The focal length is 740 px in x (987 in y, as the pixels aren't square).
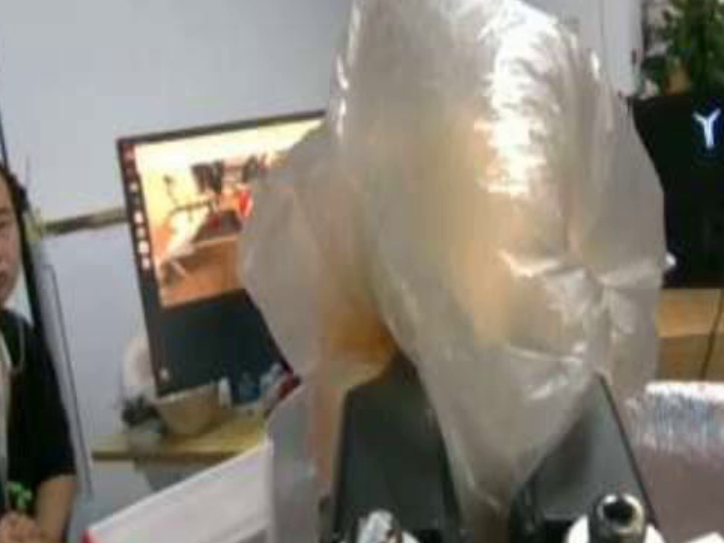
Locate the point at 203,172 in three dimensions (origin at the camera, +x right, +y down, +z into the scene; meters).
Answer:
(-0.296, -0.139, 1.409)

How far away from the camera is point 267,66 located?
4.569 meters

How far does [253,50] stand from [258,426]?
3191 millimetres

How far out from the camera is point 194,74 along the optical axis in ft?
12.894

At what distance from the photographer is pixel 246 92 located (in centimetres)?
434.0

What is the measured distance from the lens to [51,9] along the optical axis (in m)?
3.113

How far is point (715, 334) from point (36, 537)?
4.808ft

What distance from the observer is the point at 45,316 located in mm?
2894

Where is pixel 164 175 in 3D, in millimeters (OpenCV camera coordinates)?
(-362, -132, 1380)

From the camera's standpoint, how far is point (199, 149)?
141.0 centimetres

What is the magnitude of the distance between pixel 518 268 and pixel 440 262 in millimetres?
12

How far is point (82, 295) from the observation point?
3012 millimetres

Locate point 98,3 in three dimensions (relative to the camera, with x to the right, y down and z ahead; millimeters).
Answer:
(-1166, -891, 3347)

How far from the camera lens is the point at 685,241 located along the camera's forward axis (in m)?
1.767

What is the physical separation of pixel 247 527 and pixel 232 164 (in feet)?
3.548

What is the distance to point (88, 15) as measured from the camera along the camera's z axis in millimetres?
3287
